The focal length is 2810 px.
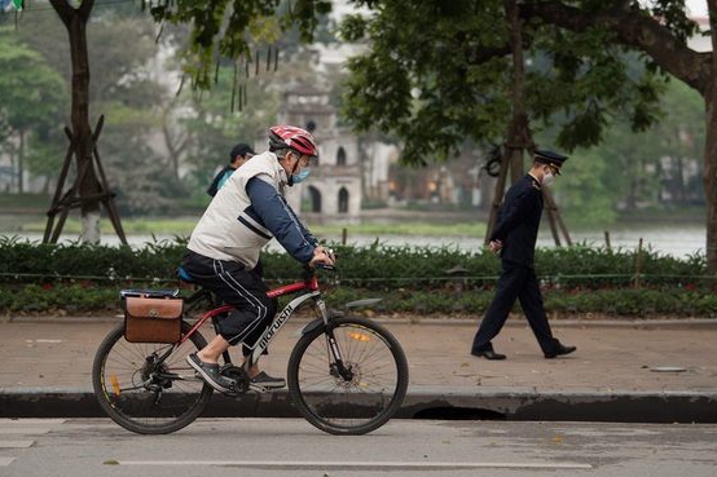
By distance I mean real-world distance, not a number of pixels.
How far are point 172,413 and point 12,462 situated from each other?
2.48 meters

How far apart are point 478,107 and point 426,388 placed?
28124mm

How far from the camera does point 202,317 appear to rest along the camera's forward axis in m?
16.7

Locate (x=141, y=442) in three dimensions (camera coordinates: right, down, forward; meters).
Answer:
(-1.24, 1.17, 16.14)

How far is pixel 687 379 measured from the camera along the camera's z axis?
2091cm

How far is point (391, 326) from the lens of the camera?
28886 millimetres

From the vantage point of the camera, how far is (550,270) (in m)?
33.5

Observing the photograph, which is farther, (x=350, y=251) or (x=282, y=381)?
(x=350, y=251)

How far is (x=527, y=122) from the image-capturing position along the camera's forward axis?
136 ft

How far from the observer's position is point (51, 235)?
40.6m

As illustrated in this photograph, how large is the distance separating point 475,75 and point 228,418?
88.4ft

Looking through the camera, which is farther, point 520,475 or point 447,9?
point 447,9

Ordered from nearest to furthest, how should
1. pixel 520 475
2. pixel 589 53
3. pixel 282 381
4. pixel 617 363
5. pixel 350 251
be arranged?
pixel 520 475, pixel 282 381, pixel 617 363, pixel 350 251, pixel 589 53

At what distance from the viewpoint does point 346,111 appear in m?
49.6

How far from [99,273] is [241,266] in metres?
16.3

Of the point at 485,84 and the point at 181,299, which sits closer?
the point at 181,299

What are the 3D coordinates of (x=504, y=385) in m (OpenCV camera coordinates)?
(1.02, 1.04, 19.77)

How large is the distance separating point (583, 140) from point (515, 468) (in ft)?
114

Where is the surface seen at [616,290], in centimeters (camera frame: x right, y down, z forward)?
(296, 59, 3226)

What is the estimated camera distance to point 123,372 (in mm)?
16756

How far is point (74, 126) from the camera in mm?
38469

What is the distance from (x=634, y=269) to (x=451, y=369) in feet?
40.2

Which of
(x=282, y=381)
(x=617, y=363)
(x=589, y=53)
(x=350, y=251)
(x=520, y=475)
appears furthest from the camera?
(x=589, y=53)
